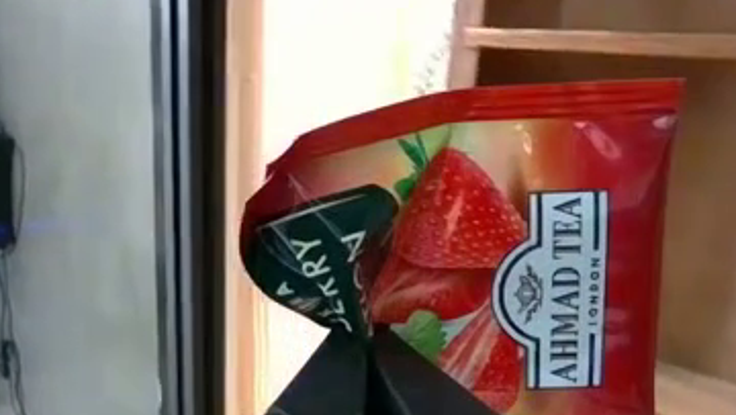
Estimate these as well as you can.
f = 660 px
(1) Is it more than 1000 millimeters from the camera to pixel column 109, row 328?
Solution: yes
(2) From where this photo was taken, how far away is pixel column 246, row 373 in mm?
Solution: 307
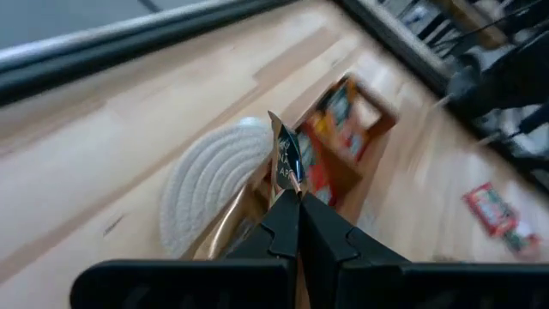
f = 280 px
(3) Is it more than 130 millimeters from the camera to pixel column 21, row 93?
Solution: yes
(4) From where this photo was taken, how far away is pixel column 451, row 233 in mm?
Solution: 335
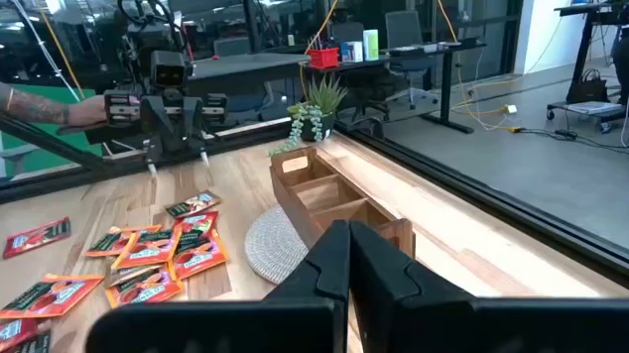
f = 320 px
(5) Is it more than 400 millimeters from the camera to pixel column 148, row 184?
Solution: yes
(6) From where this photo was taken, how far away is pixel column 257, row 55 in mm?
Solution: 1505
